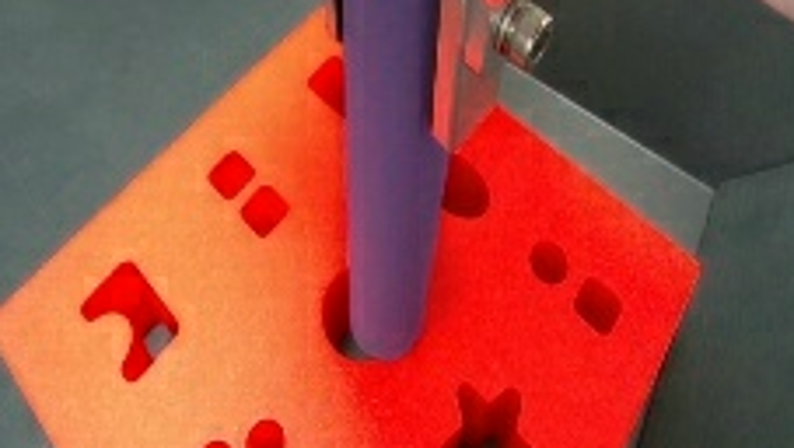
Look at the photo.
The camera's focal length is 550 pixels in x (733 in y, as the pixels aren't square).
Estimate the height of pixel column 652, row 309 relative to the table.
It's 4.8 centimeters up.
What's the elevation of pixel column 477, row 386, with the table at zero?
It's 4.8 centimeters up.
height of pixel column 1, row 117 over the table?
Its height is 0.0 centimeters.
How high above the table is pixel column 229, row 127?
It's 4.9 centimeters up.
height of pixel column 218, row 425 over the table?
Its height is 4.9 centimeters.
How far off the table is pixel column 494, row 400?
It's 4.5 centimeters up.
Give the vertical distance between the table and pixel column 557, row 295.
It's 4.9 centimeters up.
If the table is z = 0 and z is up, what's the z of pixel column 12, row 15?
It's 0.0 centimeters up.
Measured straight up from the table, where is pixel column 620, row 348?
Its height is 4.8 centimeters.
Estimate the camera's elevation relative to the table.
The camera is at 26.9 centimeters.
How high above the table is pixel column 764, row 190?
It's 2.5 centimeters up.
